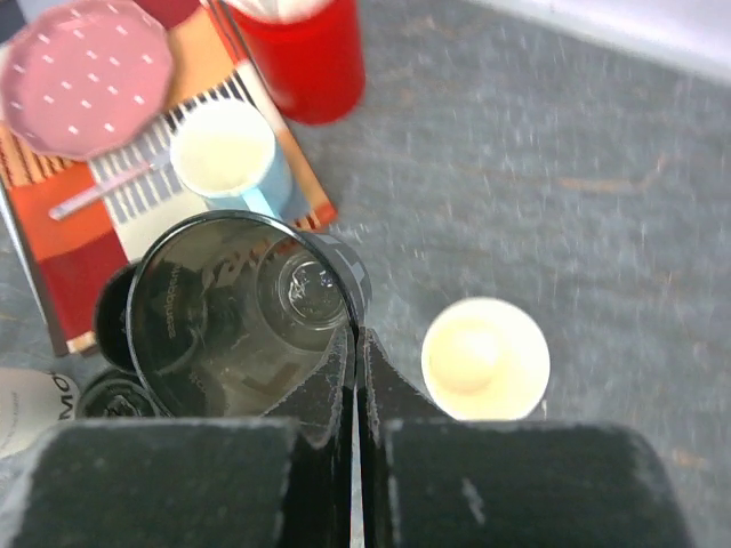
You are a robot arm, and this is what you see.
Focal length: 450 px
Pixel (486, 309) lies at roughly 32.4 centimeters from the camera.
The camera's distance to pixel (295, 208) comes out to 45.3 centimeters.
Ranking pixel (320, 167) and pixel (310, 315) by depth, the farther comes out as pixel (320, 167).
